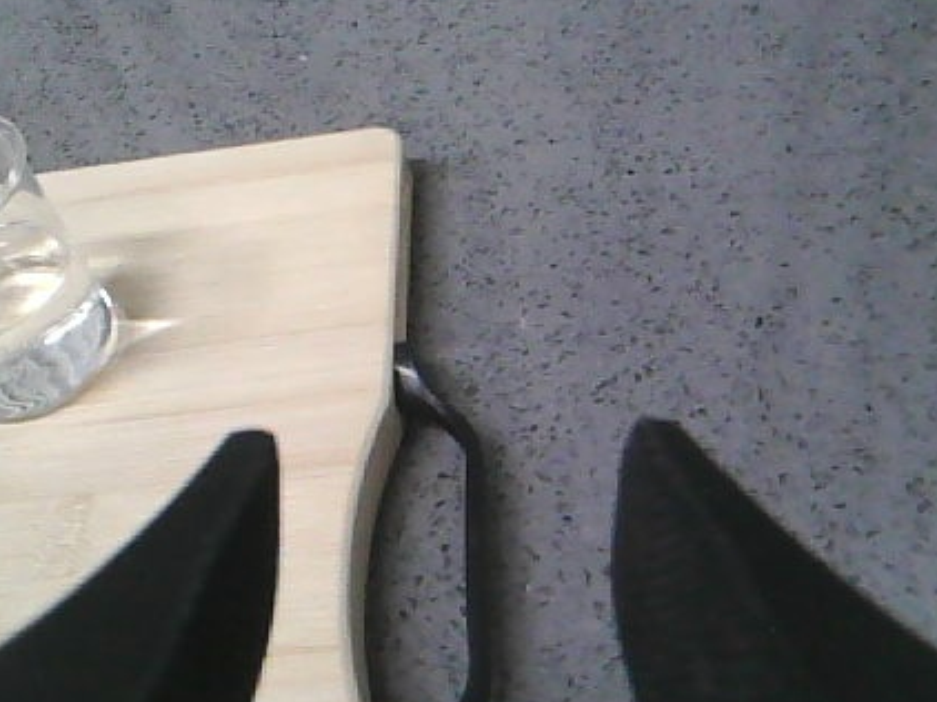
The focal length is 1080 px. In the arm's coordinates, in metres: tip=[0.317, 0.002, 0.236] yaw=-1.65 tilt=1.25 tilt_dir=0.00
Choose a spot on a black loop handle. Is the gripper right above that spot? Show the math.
Black loop handle: at (451, 585)
Spot straight below the gripper: below the image
Error right in the image ≈ -0.028 m
Error up in the image ≈ 0.057 m
Image right, in the arm's axes = (cos(yaw), sin(yaw)) = (cos(-1.65), sin(-1.65)) = (-0.079, -0.997)
Image up, in the arm's axes = (-sin(yaw), cos(yaw)) = (0.997, -0.079)
Move = error right · image right + error up · image up = -0.028 · (-0.079, -0.997) + 0.057 · (0.997, -0.079) = (0.059, 0.023) m
Goal = tip + move = (0.317, 0.002) + (0.059, 0.023) = (0.376, 0.025) m
Length of the move = √(0.059² + 0.023²) = 0.063 m
Lined up (within 0.02 m)? 0.063 ≥ 0.02, so no
